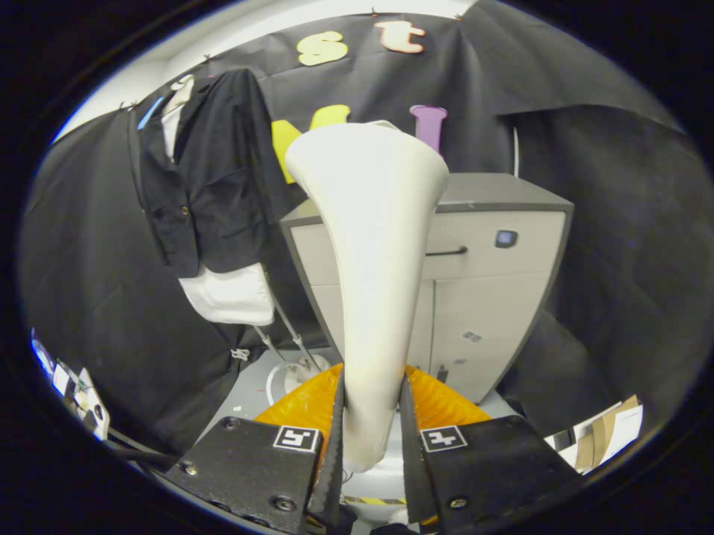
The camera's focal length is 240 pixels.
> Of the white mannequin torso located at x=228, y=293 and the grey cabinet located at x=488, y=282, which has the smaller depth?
The grey cabinet is in front.
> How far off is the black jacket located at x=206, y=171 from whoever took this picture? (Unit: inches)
16.4 inches from the camera.
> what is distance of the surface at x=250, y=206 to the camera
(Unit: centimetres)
47.6 centimetres.
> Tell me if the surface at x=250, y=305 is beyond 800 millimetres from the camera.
No
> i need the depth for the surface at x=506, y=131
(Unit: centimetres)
That's 62.7 centimetres.
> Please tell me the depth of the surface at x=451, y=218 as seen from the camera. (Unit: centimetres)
34.3 centimetres.
